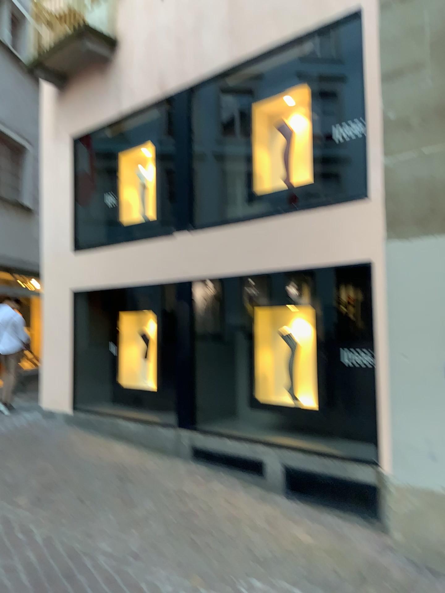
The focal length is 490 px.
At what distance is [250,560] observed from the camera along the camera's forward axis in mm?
3523

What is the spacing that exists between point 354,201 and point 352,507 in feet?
8.56

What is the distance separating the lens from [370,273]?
155 inches

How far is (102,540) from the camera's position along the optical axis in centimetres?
375

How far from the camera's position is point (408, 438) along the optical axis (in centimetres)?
366

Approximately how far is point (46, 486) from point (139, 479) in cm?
87

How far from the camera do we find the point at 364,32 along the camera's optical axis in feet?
14.0

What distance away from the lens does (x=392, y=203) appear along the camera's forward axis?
3873mm

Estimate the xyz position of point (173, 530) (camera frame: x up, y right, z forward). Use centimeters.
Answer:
(-192, -38, 394)

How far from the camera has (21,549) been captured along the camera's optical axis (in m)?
3.53

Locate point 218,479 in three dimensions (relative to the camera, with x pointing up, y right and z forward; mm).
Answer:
(-1885, -37, 4895)

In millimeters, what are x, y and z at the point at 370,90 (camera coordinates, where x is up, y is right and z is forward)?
(1675, 1251, 4125)

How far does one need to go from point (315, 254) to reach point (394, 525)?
227cm

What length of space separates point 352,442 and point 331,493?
1.62 feet

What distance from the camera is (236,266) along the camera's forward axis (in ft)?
16.4

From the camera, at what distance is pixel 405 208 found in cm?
382

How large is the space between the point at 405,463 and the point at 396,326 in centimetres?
101
